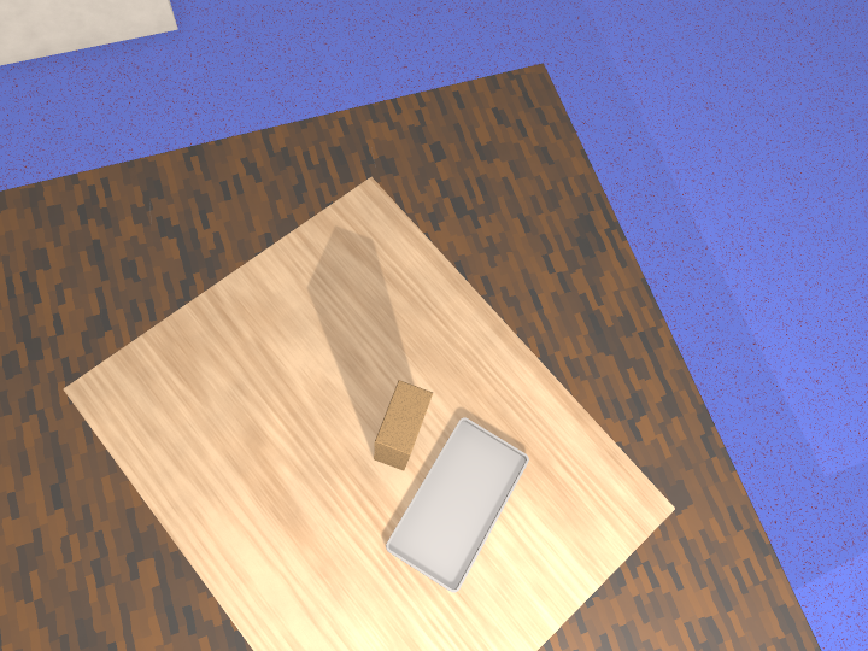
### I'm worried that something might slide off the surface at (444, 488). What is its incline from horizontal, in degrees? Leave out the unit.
0

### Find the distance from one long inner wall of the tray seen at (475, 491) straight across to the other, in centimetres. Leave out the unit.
8

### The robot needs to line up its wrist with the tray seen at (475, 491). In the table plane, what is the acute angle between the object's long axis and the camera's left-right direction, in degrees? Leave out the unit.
59

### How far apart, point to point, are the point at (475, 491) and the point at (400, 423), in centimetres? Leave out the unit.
16

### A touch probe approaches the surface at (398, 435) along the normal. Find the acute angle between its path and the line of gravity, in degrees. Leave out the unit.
0

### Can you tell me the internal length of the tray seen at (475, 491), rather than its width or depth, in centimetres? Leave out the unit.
16

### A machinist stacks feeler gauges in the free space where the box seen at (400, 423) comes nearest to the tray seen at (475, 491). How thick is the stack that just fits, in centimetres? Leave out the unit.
2

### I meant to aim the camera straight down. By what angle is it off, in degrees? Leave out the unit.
20

